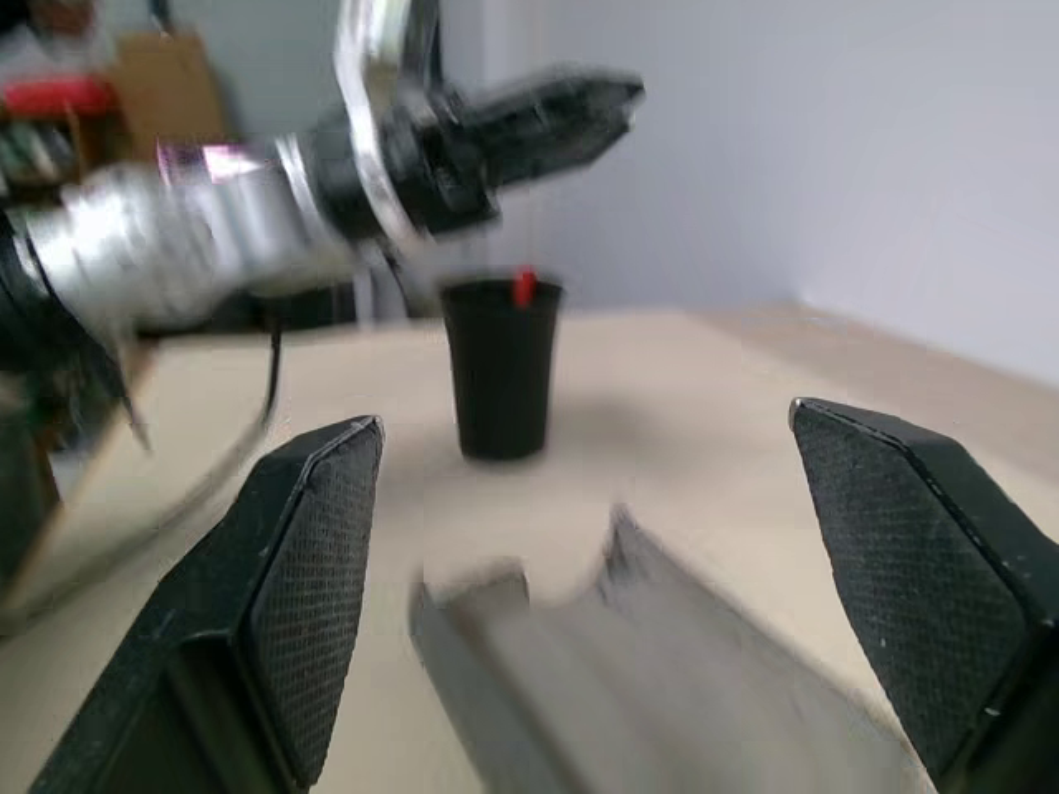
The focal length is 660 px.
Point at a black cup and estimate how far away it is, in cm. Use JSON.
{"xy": [502, 434], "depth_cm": 41.3}
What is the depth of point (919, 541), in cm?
7.0
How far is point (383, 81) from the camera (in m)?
0.27
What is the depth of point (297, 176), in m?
0.27
